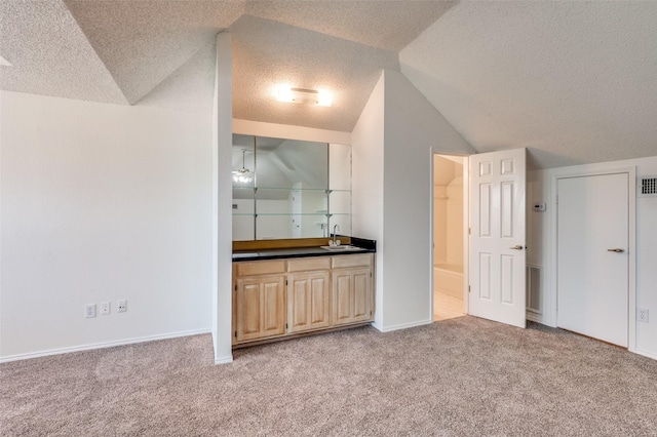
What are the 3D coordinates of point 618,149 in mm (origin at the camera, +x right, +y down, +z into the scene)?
(2685, -642, 2775)

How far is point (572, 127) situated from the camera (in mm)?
2830

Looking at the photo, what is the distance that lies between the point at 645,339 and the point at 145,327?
468 centimetres

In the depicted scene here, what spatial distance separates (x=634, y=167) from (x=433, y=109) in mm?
1935

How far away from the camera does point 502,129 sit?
328 cm

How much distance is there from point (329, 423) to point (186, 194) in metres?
2.49

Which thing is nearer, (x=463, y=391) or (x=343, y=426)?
(x=343, y=426)

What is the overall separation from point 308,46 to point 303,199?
164cm

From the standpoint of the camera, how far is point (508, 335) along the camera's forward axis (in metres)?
3.08

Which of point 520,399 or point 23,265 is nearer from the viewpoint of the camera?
point 520,399

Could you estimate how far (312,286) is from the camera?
10.0 feet

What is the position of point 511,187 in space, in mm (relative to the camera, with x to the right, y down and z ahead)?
(2058, -352, 3367)

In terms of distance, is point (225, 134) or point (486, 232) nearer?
point (225, 134)

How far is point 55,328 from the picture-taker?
8.79 ft

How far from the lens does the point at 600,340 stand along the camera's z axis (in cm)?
299

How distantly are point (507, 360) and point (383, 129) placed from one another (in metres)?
2.45

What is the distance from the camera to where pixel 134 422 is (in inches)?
70.6

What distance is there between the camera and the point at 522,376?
2285 millimetres

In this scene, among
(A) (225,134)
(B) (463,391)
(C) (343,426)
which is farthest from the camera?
(A) (225,134)

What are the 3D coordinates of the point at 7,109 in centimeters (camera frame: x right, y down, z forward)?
(-268, -91, 250)

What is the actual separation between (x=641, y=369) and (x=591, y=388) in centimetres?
70

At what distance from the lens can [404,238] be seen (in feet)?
10.9

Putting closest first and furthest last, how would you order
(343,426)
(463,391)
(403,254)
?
(343,426) < (463,391) < (403,254)
